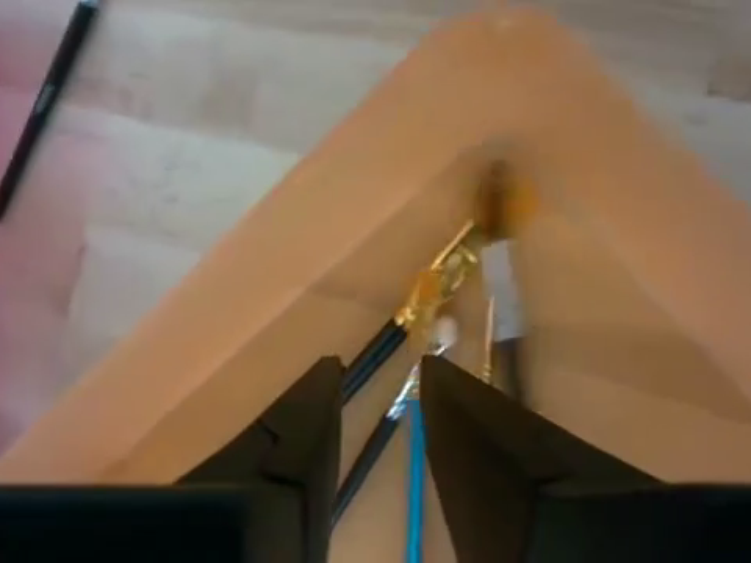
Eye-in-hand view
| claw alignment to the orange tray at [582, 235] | 6.6 cm to the right, then 1.7 cm up |
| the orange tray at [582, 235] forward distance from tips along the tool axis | 5.6 cm |
